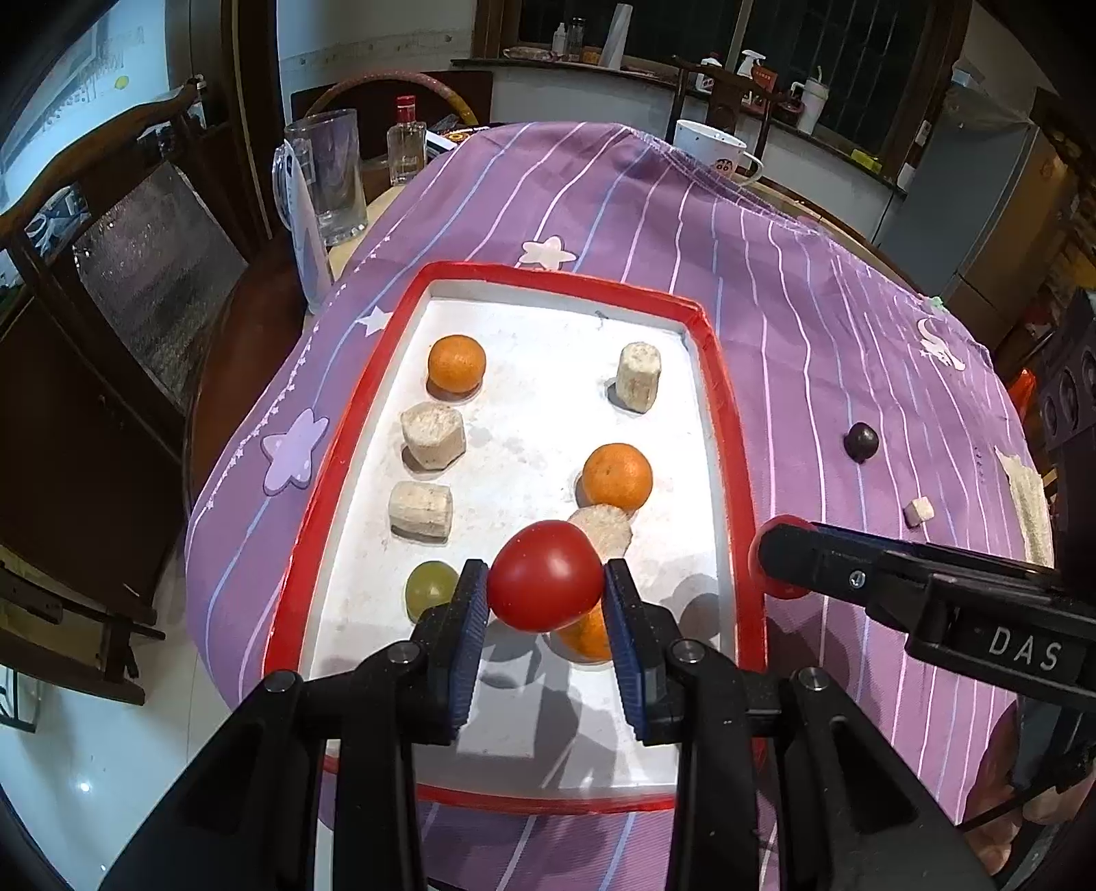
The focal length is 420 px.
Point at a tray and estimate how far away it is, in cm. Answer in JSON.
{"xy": [546, 737], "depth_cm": 15.3}
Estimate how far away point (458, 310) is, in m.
0.282
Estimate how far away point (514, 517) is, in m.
0.206
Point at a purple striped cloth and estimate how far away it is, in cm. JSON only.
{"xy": [823, 341], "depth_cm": 32.9}
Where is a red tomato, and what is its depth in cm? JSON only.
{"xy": [546, 576], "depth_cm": 10.6}
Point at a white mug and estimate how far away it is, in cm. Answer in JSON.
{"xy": [713, 147], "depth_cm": 40.0}
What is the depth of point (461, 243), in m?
0.333
